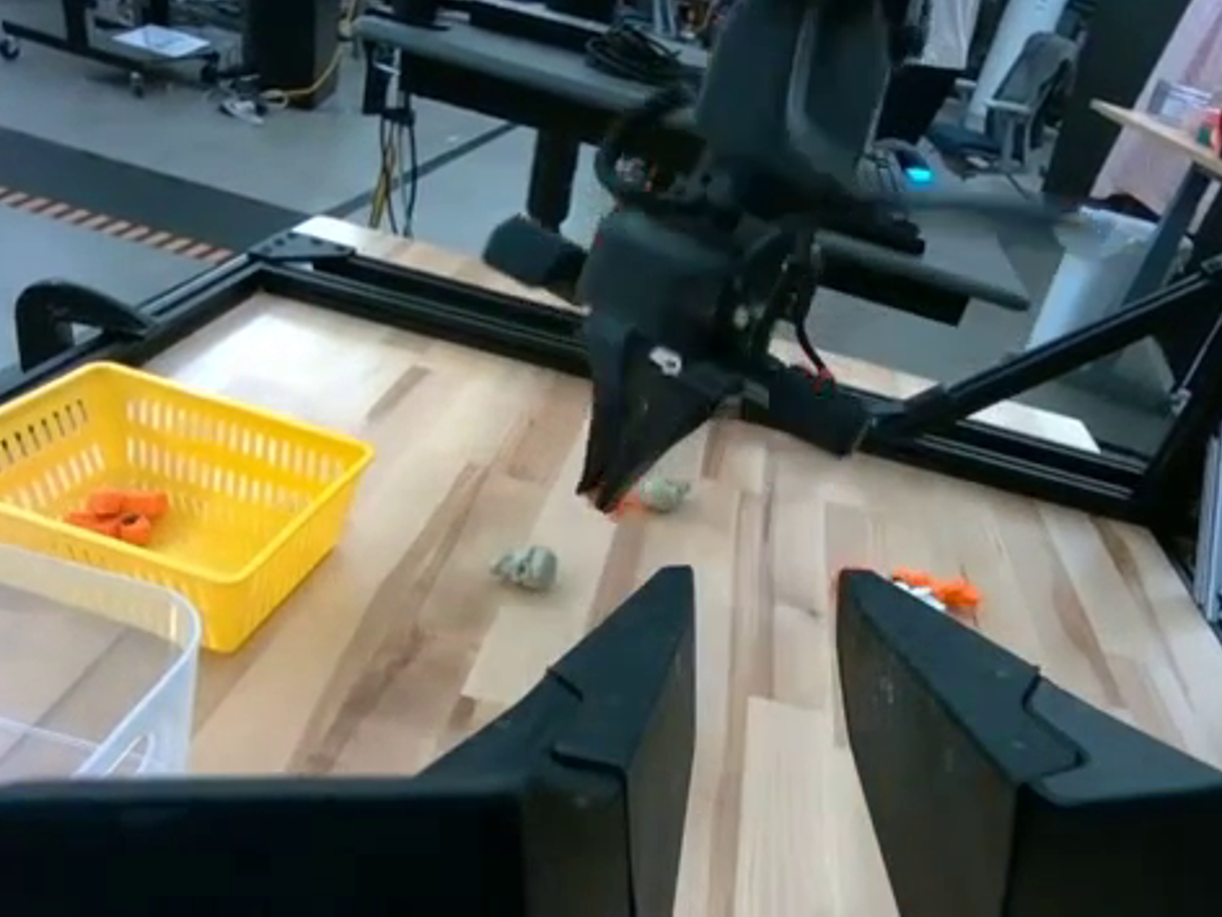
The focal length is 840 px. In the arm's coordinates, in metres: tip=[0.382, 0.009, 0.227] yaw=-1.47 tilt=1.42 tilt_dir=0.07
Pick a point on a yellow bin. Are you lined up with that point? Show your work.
Yellow bin: pixel (257, 475)
Going straight down, the gripper lands: below the image
Gap right in the image: about -0.192 m
Gap up in the image: about 0.279 m
Image right, in the arm's axes = (cos(yaw), sin(yaw)) = (cos(-1.47), sin(-1.47)) = (0.101, -0.995)
Image up, in the arm's axes = (-sin(yaw), cos(yaw)) = (0.995, 0.101)
Move = gap right * image right + gap up * image up = -0.192 * (0.101, -0.995) + 0.279 * (0.995, 0.101) = (0.258, 0.219) m
Goal = tip + move = (0.382, 0.009) + (0.258, 0.219) = (0.640, 0.228) m
Distance to move = sqrt(0.258^2 + 0.219^2) = 0.338 m
Lined up (within 0.02 m)? 0.338 >= 0.02, so no
